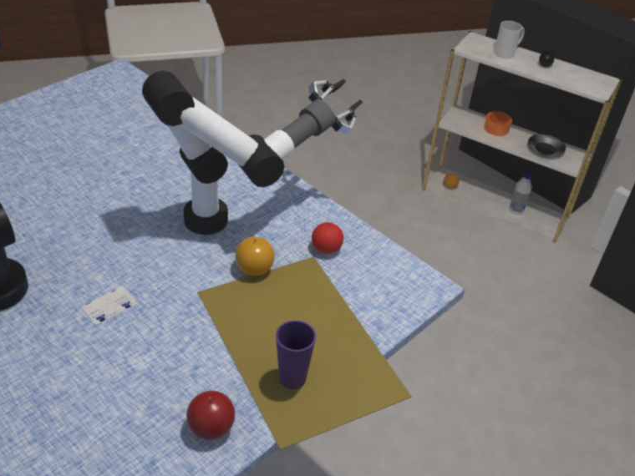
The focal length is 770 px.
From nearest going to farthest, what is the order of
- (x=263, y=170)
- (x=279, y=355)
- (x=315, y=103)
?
1. (x=279, y=355)
2. (x=263, y=170)
3. (x=315, y=103)

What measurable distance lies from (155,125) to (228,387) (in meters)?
0.782

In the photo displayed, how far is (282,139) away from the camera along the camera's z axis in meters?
1.443

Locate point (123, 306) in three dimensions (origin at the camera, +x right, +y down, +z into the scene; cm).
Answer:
(-35.4, 12.6, 141.1)

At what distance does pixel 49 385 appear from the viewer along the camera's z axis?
127.5cm

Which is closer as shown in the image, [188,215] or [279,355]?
[279,355]

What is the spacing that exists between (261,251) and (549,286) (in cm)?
169.3

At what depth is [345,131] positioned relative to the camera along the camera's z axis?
1.549 meters

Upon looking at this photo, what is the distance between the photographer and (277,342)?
1230 mm

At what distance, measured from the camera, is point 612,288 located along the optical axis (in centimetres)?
278.1

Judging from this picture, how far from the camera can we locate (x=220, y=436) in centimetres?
119.7

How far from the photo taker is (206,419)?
1176mm

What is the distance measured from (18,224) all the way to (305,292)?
0.598 m

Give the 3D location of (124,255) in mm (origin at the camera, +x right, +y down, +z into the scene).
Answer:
(-376, 33, 1510)

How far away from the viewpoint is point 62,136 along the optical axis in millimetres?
1779

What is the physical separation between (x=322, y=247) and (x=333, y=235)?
0.108 ft

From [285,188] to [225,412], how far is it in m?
0.636

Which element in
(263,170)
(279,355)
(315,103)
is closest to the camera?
(279,355)

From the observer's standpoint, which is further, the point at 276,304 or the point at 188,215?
the point at 188,215

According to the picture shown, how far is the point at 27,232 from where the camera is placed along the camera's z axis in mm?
1538

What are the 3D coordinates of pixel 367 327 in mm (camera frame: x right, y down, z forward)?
(91, 164, 1415)

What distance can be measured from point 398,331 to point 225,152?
0.453m
